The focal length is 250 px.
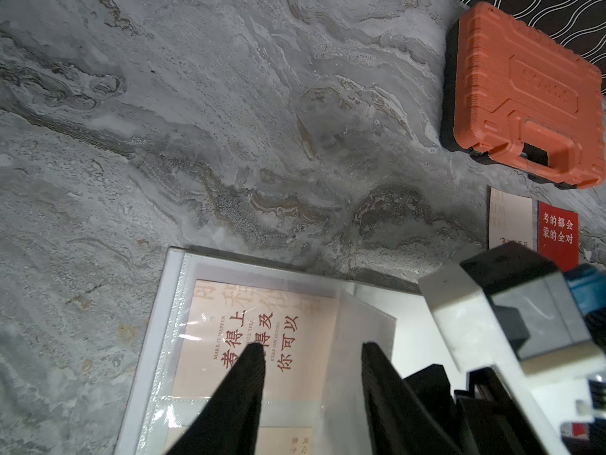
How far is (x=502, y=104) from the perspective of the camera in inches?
12.02

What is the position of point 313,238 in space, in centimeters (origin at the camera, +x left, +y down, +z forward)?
(-1.2, 1.0, 28.5)

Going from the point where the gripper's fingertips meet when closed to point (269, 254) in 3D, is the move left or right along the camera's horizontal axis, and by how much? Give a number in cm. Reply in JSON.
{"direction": "left", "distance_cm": 4.0}

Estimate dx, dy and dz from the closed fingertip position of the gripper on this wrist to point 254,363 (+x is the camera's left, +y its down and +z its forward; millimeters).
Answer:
(21, -4, -11)

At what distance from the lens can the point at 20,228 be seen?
0.717ft

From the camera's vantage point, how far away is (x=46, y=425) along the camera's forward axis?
21.5 cm

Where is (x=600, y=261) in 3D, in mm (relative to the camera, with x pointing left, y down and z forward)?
(-523, 56, 423)

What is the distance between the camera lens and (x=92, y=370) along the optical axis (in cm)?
22.5

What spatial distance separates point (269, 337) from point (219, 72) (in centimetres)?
26.2

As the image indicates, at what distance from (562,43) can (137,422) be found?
80.3cm

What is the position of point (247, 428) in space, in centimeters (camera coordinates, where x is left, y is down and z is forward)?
(1.7, 5.7, 8.2)

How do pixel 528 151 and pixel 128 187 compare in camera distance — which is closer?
pixel 128 187

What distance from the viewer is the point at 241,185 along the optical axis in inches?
10.57

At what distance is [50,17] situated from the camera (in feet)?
0.766

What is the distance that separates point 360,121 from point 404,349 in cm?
25.8

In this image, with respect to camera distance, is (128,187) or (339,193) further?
(339,193)

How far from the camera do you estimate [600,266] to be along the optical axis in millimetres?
421

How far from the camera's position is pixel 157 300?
0.238 m

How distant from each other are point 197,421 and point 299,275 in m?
0.202

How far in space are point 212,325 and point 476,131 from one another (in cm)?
35.5

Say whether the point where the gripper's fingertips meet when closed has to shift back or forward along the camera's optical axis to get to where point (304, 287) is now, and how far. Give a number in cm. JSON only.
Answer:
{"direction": "forward", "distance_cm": 16.9}

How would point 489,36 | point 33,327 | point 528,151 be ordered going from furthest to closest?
1. point 528,151
2. point 489,36
3. point 33,327

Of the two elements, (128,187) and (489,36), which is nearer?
(128,187)

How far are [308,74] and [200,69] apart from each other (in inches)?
4.70

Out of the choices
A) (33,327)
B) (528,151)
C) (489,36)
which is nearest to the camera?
(33,327)

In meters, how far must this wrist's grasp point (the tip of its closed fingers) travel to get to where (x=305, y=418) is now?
0.204

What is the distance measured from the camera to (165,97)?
25.5 centimetres
